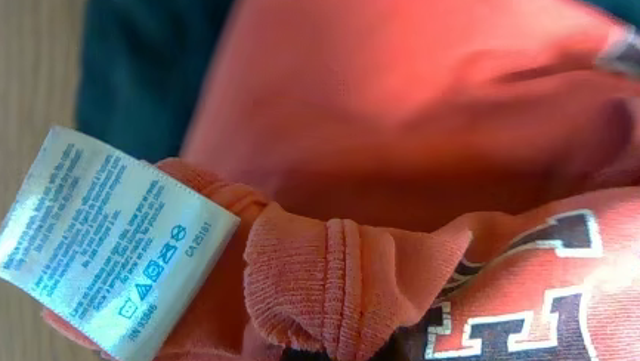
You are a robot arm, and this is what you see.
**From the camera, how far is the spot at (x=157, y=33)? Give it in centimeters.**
18.0

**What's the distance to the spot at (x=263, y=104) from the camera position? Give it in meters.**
0.151

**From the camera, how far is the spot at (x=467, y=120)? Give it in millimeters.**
147

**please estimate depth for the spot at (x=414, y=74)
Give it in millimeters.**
146

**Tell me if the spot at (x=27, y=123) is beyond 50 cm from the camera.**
no

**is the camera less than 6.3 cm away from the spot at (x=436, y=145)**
no

